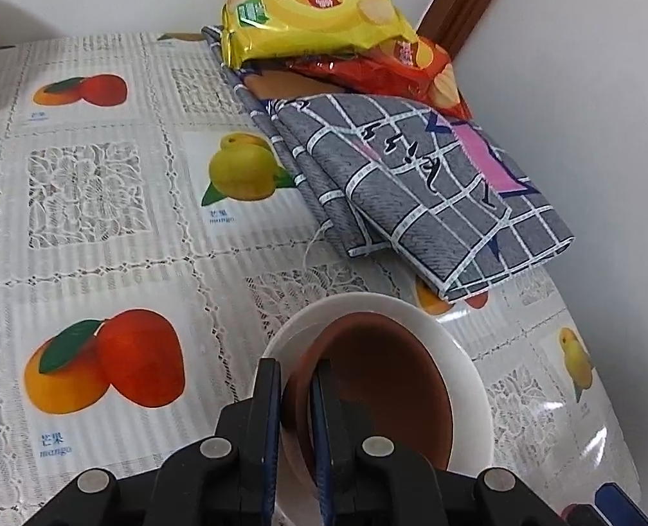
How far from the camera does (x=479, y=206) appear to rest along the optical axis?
0.33 m

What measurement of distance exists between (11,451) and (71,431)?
0.114ft

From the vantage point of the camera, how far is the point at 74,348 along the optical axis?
0.17 m

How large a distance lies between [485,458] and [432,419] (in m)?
0.07

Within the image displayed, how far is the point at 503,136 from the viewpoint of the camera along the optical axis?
52.1 cm

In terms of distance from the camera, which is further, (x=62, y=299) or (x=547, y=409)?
(x=547, y=409)

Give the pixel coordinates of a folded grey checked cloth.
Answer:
(415, 184)

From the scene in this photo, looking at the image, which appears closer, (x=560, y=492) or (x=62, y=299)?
(x=62, y=299)

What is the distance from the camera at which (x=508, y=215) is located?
0.34 m

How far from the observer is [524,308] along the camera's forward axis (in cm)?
32.5

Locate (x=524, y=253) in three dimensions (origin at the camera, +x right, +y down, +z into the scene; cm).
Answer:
(18.6, -1.0, 33.2)

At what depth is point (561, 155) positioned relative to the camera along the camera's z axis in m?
0.45

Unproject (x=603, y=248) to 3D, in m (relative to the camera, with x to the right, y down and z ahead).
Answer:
(0.363, -0.020, 0.417)

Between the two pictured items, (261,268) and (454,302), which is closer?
(261,268)

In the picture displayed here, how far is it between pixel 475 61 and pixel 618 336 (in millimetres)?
448

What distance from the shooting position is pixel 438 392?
0.13 metres

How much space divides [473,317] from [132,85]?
343 millimetres

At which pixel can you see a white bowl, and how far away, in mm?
(467,370), 188 mm

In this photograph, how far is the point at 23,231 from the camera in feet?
0.60

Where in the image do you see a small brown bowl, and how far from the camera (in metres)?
[377, 390], 0.135 metres
